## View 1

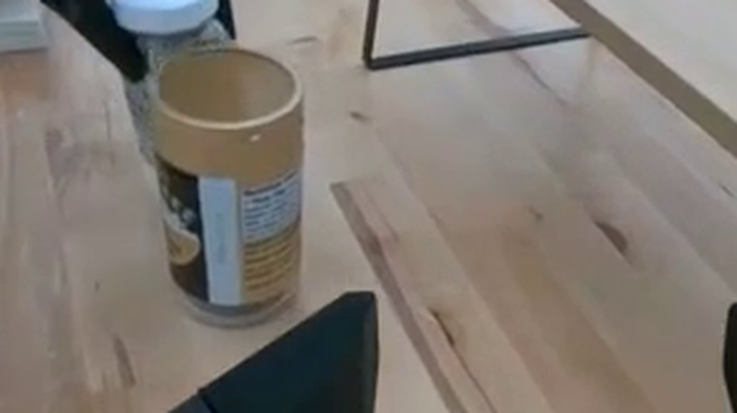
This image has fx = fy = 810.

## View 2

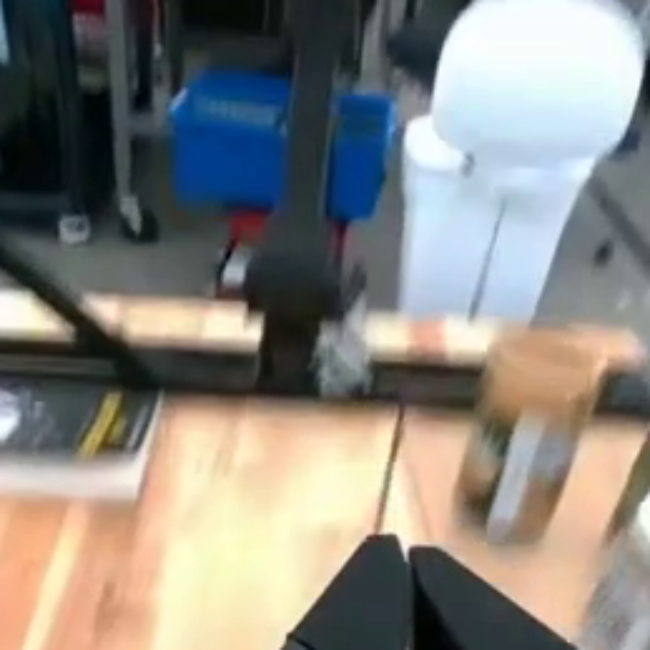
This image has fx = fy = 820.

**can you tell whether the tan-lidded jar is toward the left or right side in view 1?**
left

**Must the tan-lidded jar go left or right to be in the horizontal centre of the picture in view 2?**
left

